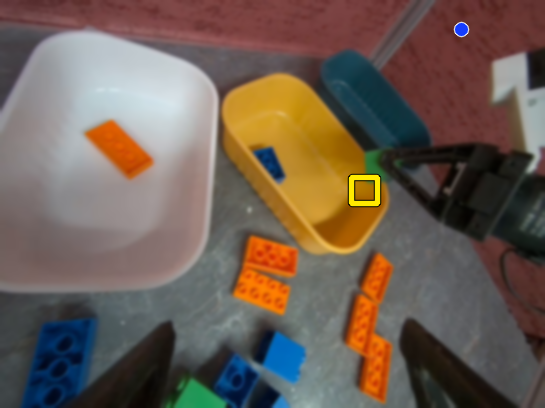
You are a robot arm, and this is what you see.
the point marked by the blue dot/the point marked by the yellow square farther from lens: the point marked by the blue dot
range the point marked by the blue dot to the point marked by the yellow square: 42.8 centimeters
